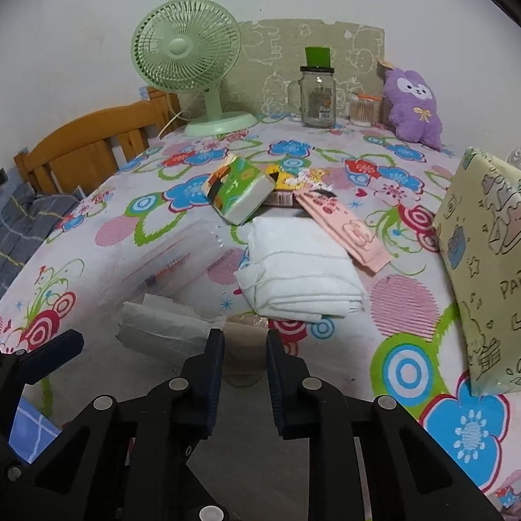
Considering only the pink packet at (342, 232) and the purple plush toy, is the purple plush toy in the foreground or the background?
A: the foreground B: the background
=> B: the background
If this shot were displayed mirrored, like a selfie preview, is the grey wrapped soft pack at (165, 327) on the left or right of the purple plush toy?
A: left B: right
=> B: right
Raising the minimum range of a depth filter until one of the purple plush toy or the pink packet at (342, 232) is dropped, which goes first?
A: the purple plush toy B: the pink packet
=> B: the pink packet
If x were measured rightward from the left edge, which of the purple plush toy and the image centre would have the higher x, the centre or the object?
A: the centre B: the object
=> B: the object
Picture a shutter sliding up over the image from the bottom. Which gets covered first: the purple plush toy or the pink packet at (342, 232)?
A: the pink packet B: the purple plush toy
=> A: the pink packet
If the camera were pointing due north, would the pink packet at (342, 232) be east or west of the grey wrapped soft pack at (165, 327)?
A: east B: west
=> A: east
